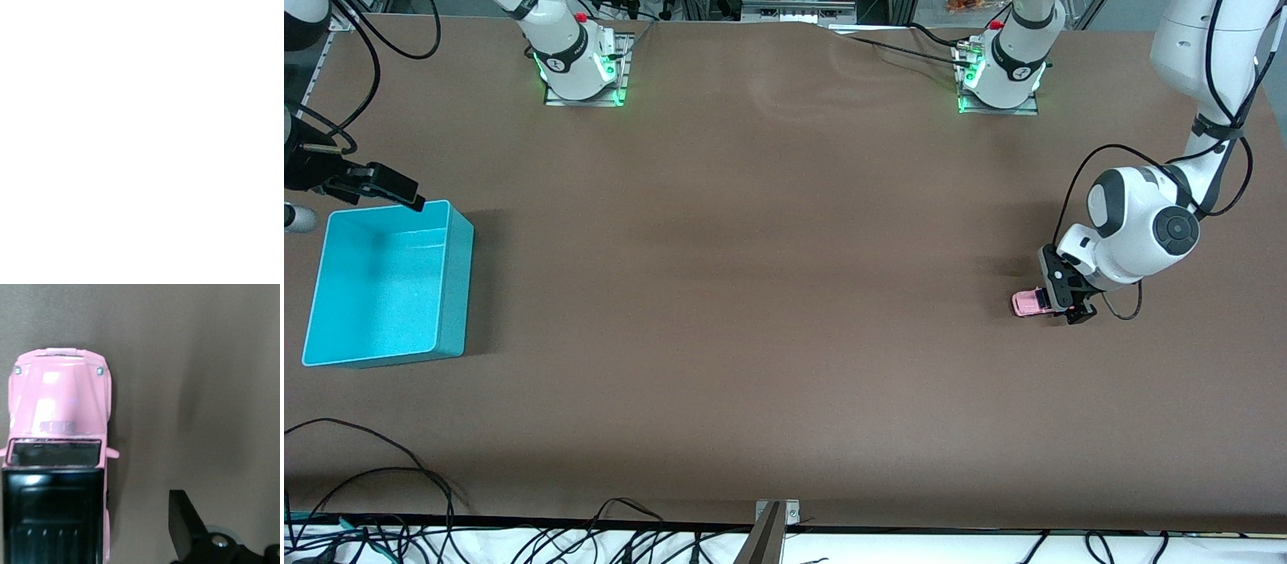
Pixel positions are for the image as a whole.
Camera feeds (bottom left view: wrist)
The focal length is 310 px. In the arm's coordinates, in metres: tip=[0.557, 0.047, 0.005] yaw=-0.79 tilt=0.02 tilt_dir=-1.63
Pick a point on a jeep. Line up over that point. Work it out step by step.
Jeep: at (57, 456)
Spot straight below the gripper: (79, 495)
Offset right in the image ≈ -0.008 m
Offset up in the image ≈ 0.032 m
Image right, in the arm's axes = (cos(yaw), sin(yaw)) = (cos(-0.79), sin(-0.79)) = (0.704, -0.710)
Image up, in the arm's axes = (-sin(yaw), cos(yaw)) = (0.710, 0.704)
Move = offset right × image right + offset up × image up = -0.008 × (0.704, -0.710) + 0.032 × (0.710, 0.704) = (0.017, 0.028) m
Target = tip + move = (0.557, 0.047) + (0.017, 0.028) = (0.574, 0.075) m
Distance to move = √(0.017² + 0.028²) = 0.033 m
Already lined up (within 0.02 m)? 0.033 ≥ 0.02, so no
